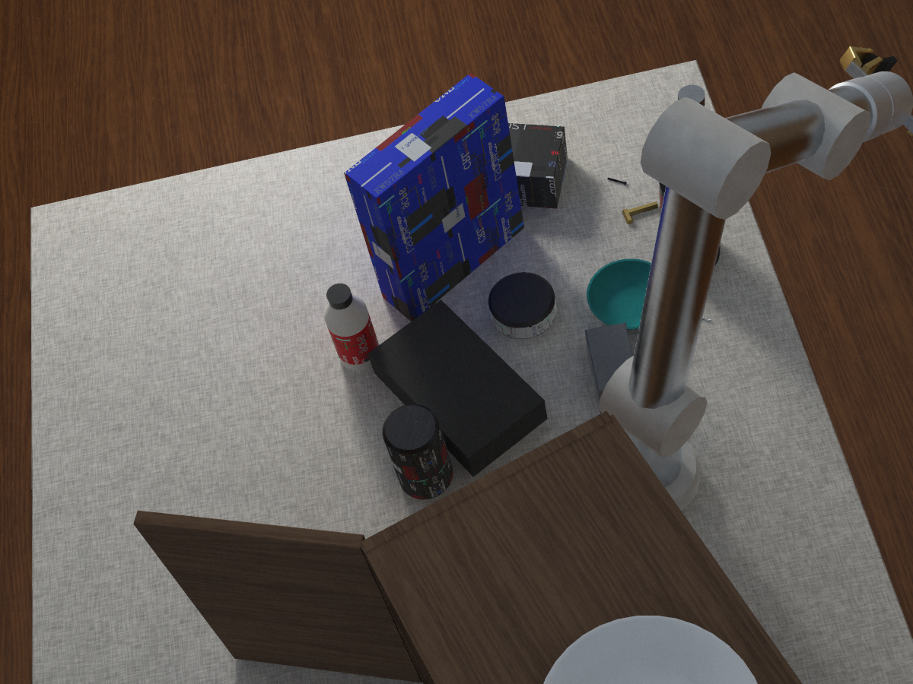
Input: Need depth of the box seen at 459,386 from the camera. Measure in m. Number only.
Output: 1.72
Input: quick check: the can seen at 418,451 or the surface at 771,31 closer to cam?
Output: can seen at 418,451
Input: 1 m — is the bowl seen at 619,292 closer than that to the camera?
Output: no
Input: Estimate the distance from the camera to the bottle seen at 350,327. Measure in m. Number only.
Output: 1.73
